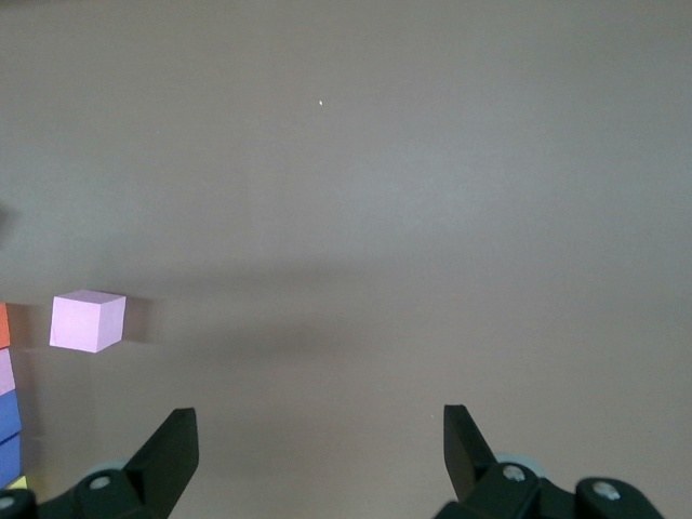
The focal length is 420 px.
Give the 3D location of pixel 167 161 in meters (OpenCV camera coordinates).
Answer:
(-0.243, -0.133, 0.557)

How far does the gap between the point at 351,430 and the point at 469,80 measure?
0.499m

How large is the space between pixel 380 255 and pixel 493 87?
265mm

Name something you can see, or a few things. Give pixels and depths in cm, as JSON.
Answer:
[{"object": "loose pink block", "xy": [88, 320], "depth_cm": 51.7}]

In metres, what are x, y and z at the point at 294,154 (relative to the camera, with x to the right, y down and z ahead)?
(-0.071, -0.142, 0.554)

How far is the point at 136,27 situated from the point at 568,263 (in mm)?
652

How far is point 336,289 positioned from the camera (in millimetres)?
567

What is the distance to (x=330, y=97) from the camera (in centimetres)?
54.7

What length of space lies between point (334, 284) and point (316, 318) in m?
0.052

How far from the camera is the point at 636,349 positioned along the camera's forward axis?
1.864 ft

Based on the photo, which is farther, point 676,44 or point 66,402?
point 66,402

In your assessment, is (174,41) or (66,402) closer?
(174,41)

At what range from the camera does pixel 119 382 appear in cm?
58.4

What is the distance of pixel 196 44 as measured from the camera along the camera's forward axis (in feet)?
1.786

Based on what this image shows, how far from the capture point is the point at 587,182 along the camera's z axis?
55.0cm

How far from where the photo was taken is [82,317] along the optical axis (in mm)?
516

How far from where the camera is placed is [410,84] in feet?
1.785
